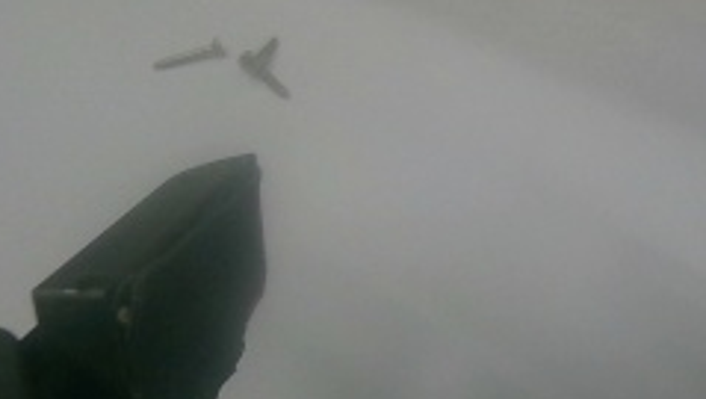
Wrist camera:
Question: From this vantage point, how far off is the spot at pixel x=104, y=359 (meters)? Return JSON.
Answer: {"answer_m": 0.066}

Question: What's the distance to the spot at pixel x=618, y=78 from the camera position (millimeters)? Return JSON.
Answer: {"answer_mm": 201}

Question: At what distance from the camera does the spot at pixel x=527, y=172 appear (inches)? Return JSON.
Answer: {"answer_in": 7.2}

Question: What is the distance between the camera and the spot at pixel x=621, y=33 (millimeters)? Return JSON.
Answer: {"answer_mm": 216}

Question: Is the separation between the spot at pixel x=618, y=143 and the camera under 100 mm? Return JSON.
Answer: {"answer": false}

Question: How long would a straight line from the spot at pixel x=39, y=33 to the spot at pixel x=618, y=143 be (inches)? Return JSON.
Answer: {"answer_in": 8.7}

